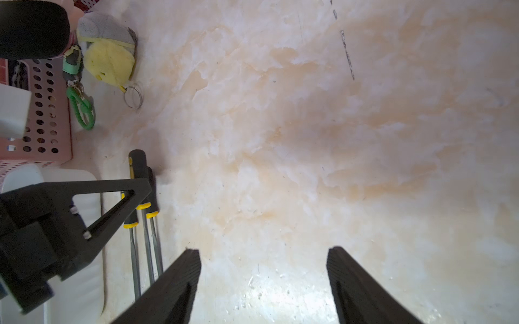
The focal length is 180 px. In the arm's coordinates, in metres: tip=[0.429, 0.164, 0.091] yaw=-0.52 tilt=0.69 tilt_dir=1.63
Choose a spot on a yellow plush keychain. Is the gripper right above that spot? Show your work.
Yellow plush keychain: pixel (109, 61)
Where the gripper would land: (296, 228)
Error right in the image: about -0.228 m
Error up in the image: about 0.181 m
Image right, in the arm's axes = (cos(yaw), sin(yaw)) = (cos(-0.52), sin(-0.52)) = (0.868, -0.497)
Image up, in the arm's axes = (-sin(yaw), cos(yaw)) = (0.497, 0.868)
Move = error right * image right + error up * image up = -0.228 * (0.868, -0.497) + 0.181 * (0.497, 0.868) = (-0.108, 0.270) m
Target = tip + move = (0.429, 0.164) + (-0.108, 0.270) = (0.321, 0.434) m
Distance to move = sqrt((-0.108)^2 + 0.270^2) = 0.291 m
Lined up (within 0.02 m)? 0.291 >= 0.02, so no
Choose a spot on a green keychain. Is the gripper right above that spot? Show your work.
Green keychain: pixel (81, 109)
Where the gripper would land: (296, 228)
Error right in the image: about -0.362 m
Error up in the image: about 0.150 m
Image right, in the arm's axes = (cos(yaw), sin(yaw)) = (cos(-0.52), sin(-0.52)) = (0.868, -0.497)
Image up, in the arm's axes = (-sin(yaw), cos(yaw)) = (0.497, 0.868)
Move = error right * image right + error up * image up = -0.362 * (0.868, -0.497) + 0.150 * (0.497, 0.868) = (-0.240, 0.310) m
Target = tip + move = (0.429, 0.164) + (-0.240, 0.310) = (0.189, 0.474) m
Distance to move = sqrt((-0.240)^2 + 0.310^2) = 0.392 m
Lined up (within 0.02 m)? 0.392 >= 0.02, so no
